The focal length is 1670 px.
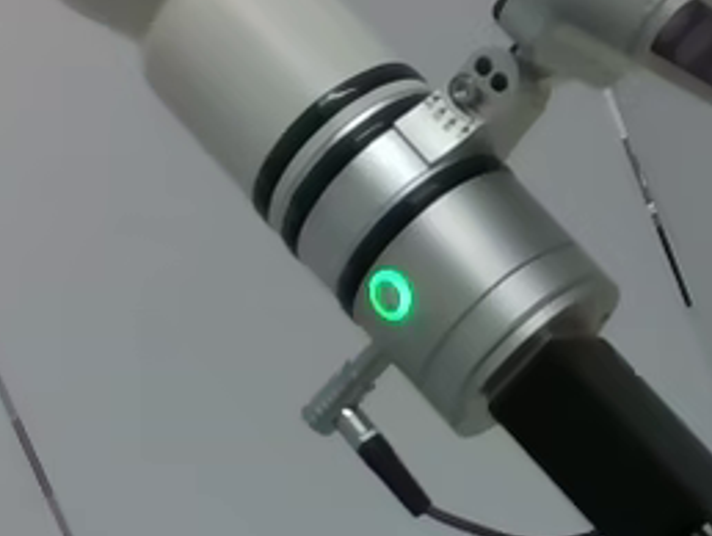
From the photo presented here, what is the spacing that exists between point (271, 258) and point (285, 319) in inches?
1.43

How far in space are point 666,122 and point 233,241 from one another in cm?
26.5

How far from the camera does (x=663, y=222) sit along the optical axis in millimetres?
1038

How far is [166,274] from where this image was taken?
971mm

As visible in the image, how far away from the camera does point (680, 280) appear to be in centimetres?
104.8

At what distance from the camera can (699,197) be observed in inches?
39.04

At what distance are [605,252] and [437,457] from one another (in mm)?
168

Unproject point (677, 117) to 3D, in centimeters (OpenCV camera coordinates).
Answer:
(18.9, -8.8, 98.2)

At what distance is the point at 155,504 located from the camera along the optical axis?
37.95 inches

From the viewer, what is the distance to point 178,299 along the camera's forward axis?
3.188 ft

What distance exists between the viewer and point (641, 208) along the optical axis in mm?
1048

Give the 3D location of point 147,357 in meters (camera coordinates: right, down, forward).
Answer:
(-0.119, 0.052, 0.967)

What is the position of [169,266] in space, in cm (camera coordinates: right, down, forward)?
(-10.6, 0.0, 97.2)

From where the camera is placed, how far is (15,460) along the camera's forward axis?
37.20 inches

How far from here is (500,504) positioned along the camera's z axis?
1.02 metres

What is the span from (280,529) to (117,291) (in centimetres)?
16.7
